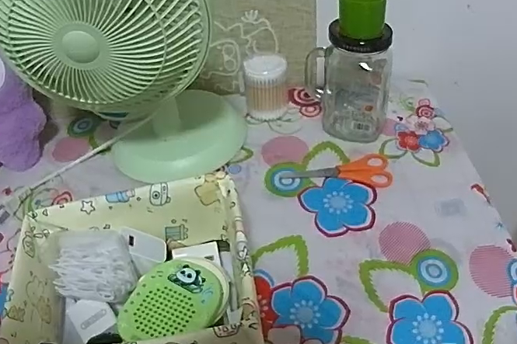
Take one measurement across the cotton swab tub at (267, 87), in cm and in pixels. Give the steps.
True size ~ 8.5 cm
Edge pixels: (264, 54), (266, 119)
Apparent size = sqrt((266 - 264)**2 + (119 - 54)**2) = 65 px
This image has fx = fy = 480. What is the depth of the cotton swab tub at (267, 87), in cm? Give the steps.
Depth = focal length * true size / apparent size = 480 * 8.5 / 65 = 62.8 cm
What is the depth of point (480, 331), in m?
0.390
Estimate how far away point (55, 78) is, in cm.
41.1
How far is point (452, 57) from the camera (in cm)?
64.9
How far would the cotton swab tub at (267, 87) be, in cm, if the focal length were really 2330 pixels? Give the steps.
Depth = focal length * true size / apparent size = 2330 * 8.5 / 65 = 304.7 cm
